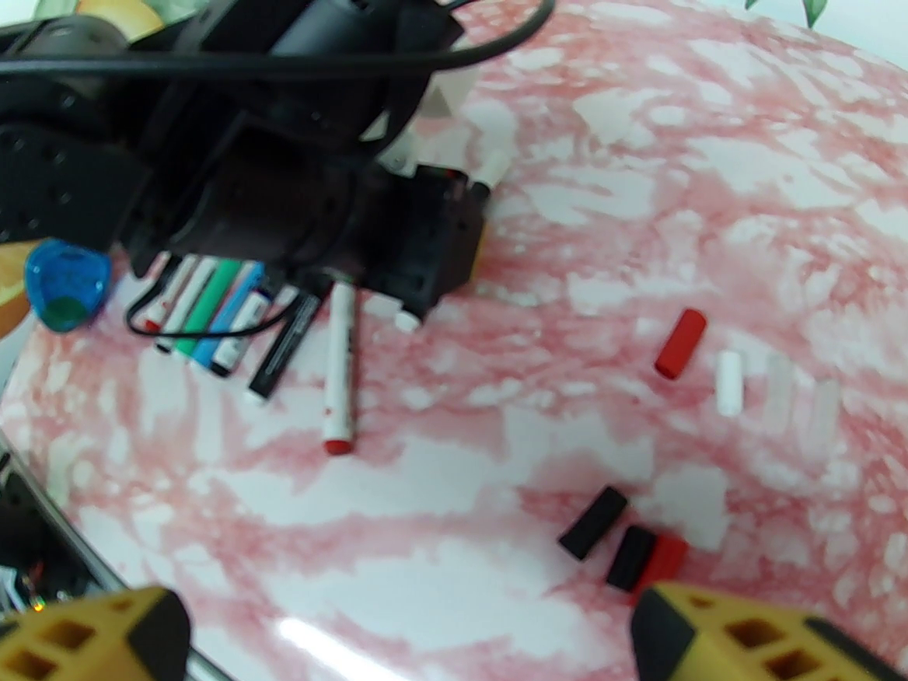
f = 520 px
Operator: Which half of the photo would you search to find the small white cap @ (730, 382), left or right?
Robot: right
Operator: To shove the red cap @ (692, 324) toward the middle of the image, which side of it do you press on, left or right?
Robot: right
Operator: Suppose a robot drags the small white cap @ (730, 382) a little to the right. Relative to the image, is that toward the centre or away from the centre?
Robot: away from the centre
